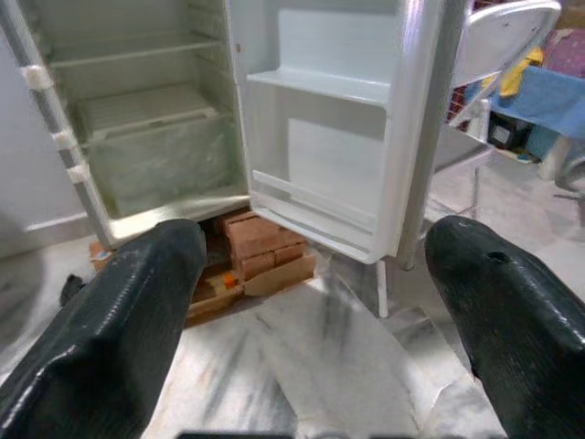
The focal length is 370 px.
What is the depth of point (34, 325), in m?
1.027
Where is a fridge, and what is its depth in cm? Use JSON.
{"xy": [299, 110], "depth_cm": 80.1}
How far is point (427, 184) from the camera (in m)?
0.706
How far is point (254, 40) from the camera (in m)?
0.723
